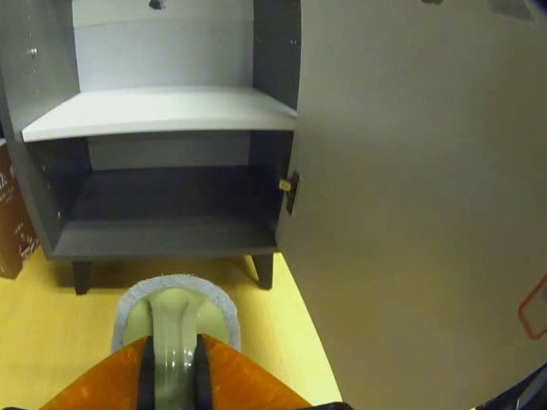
**Distance of the surface at (25, 46) from the lens? [cm] Tell me briefly.**
Roughly 23.9 cm from the viewpoint.

**Checking: how far is the surface at (221, 135) from my camera right now? [cm] Answer in a sentence.**
It's roughly 63.2 cm from the lens.

**What's the front-to-back distance from the surface at (392, 311) to the surface at (49, 326), relative to the camera? [cm] Answer in a sentence.**
Depth difference is 12.8 cm.

